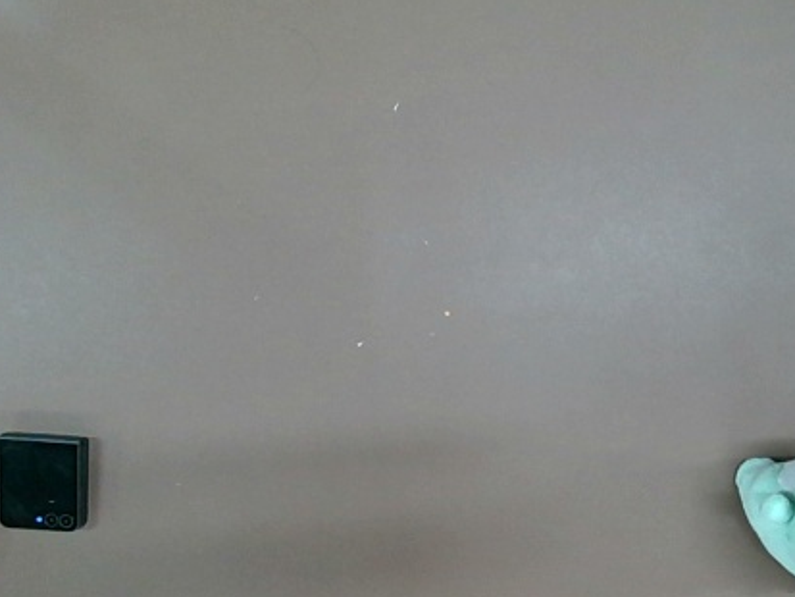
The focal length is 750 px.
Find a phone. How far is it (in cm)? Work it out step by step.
Location: (43, 484)
Opposite edges: (43, 434), (43, 530)
Span in the image = 530 − 434 = 96 px
Real span ≈ 8.6 cm
Depth = focal length × real span / span in the image = 750 × 8.6 / 96 = 67.2 cm
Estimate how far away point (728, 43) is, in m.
0.625
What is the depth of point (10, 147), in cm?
63.3
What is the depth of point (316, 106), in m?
0.630
